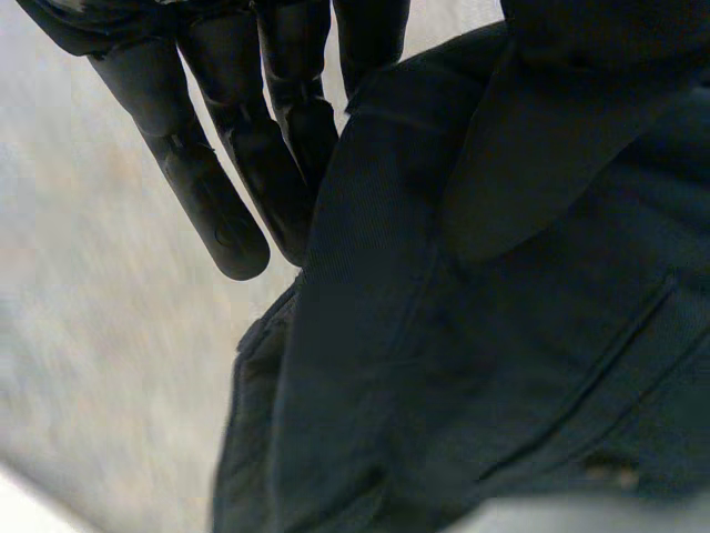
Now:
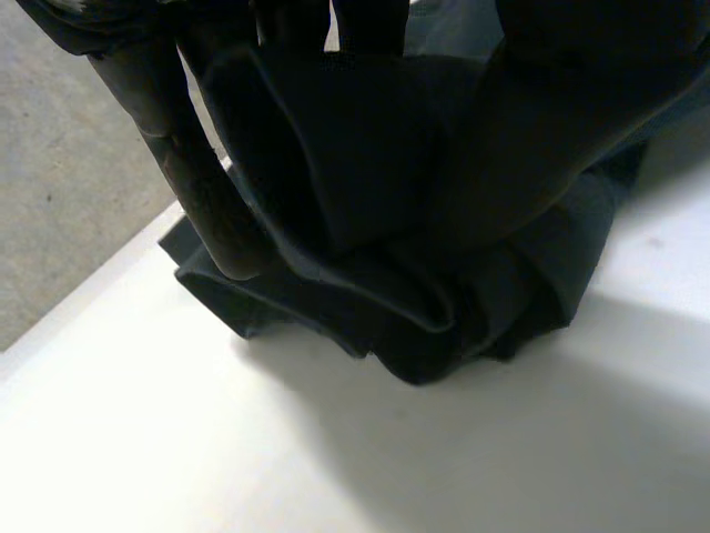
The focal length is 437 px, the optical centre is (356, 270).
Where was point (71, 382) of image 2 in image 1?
out of view
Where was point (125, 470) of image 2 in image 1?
out of view
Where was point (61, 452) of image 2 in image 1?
out of view
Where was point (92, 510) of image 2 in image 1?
out of view
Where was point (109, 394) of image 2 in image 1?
out of view
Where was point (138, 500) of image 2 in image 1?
out of view
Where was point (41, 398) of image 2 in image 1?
out of view
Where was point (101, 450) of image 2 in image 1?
out of view
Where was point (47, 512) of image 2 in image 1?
out of view
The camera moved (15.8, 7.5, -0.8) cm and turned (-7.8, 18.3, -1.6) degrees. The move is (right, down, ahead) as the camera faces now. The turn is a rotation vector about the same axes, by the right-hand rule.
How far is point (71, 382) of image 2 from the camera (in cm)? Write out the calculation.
Match in image 1: out of view, so can't triangulate
Depth by eye ≈ 29.2 cm
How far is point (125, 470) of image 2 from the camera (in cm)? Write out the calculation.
Match in image 1: out of view, so can't triangulate
Depth by eye ≈ 17.7 cm
